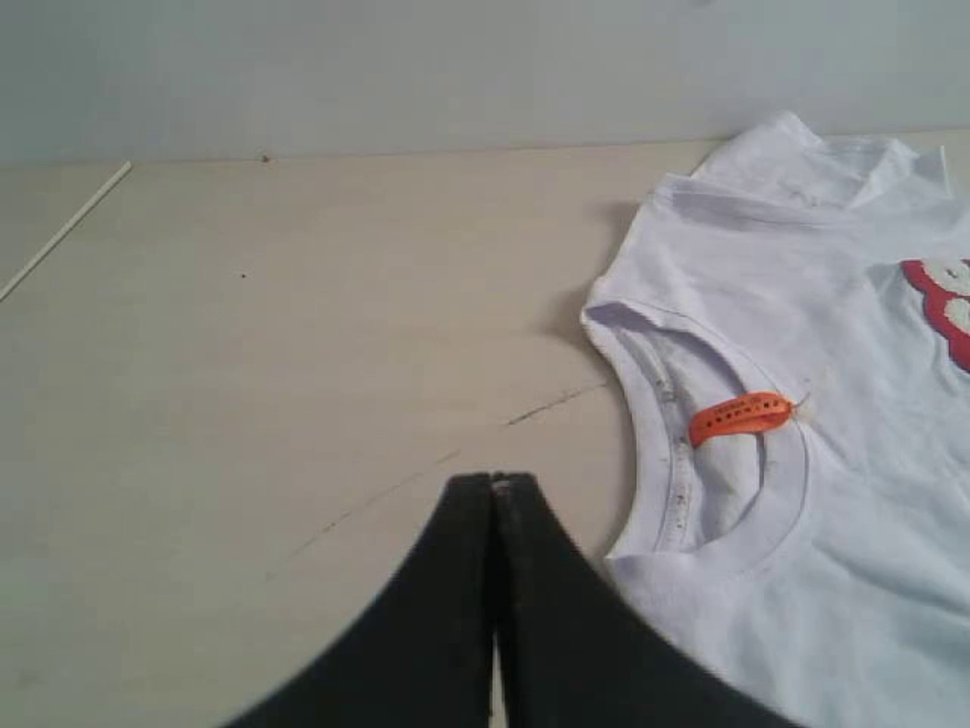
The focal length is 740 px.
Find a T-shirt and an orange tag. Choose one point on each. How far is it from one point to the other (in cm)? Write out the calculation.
T-shirt: at (796, 554), depth ≈ 31.0 cm
Orange tag: at (752, 413), depth ≈ 36.1 cm
Difference across the image ≈ 5.2 cm
Depth difference = 36.1 - 31.0 = 5.1 cm
Total distance = √(difference across the image² + depth difference²) = √(5.2² + 5.1²) = 7.3 cm
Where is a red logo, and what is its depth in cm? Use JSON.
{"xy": [941, 279], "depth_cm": 45.2}
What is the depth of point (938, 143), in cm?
64.0
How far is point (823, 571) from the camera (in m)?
0.303
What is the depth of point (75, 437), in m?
0.391
